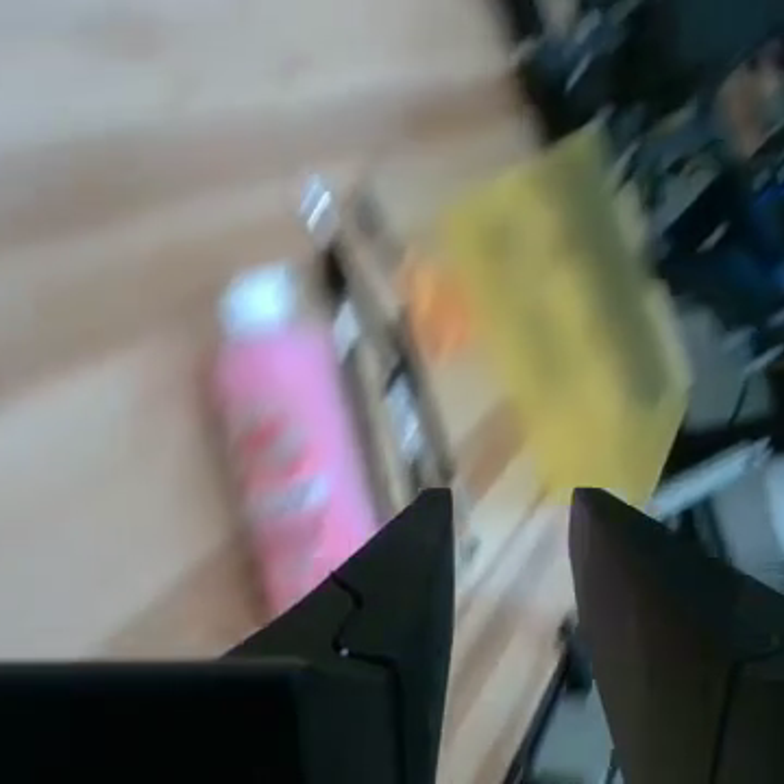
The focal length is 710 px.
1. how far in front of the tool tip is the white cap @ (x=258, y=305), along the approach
193 mm
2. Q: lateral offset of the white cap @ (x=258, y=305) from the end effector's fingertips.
left: 94 mm
